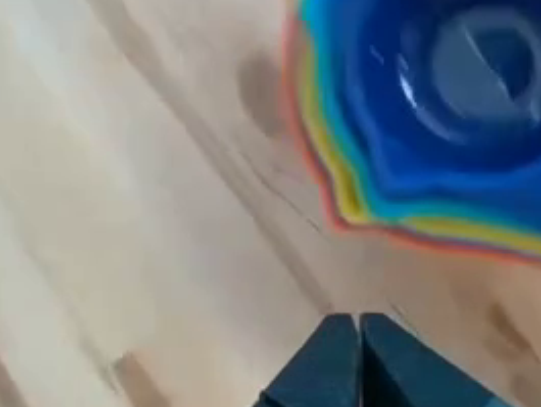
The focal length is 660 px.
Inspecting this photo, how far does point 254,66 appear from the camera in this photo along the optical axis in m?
0.226

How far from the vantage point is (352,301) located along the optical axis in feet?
0.707

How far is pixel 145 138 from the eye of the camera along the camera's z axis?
0.243 meters

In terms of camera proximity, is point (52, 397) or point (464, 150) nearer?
point (464, 150)

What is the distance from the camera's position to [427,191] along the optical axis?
13.6cm

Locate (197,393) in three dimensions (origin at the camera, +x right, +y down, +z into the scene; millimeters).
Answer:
(-26, 69, 239)

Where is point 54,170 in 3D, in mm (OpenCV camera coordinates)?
(-83, -12, 259)

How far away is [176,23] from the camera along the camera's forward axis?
0.776 feet

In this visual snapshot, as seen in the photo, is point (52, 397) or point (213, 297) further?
point (52, 397)

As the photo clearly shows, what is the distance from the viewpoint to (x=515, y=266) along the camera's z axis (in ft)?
0.643

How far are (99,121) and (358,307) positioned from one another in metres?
0.118

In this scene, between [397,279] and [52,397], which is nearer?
[397,279]

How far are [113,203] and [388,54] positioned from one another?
0.140 m

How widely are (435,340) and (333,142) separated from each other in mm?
92

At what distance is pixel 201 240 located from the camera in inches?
9.29

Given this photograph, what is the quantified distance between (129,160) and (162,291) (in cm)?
4.9

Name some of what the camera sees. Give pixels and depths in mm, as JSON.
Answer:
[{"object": "blue cup", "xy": [493, 62], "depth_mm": 137}]

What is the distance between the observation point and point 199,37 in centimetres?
23.4
